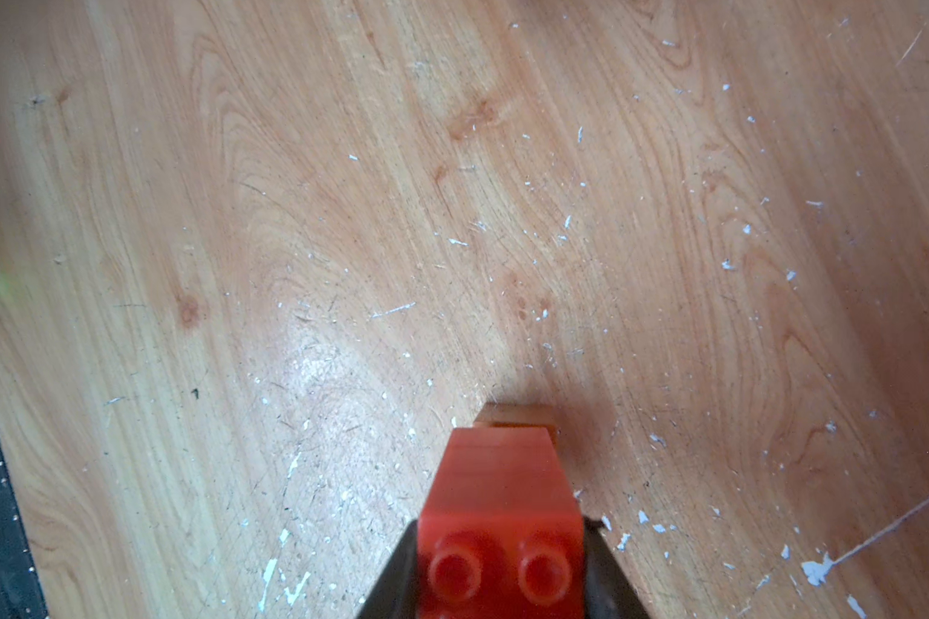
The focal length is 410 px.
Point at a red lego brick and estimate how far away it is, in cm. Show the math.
Pixel: (502, 549)
Edge pixels: (418, 554), (583, 554)
Size in pixels = 583 − 418 = 165 px
Physical size ≈ 3.0 cm
Distance from the camera = focal length × physical size / size in pixels = 410 × 3.0 / 165 = 7.5 cm
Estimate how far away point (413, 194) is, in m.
0.183
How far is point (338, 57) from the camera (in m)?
0.188
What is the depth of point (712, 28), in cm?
17.0
